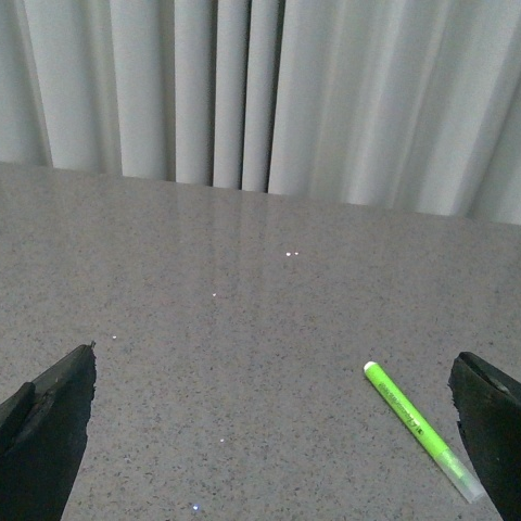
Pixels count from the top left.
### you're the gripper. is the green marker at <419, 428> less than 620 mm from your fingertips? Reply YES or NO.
YES

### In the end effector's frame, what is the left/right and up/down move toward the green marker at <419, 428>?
144 mm to the right, 215 mm down

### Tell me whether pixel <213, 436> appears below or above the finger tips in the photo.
below

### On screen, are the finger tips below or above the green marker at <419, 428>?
above

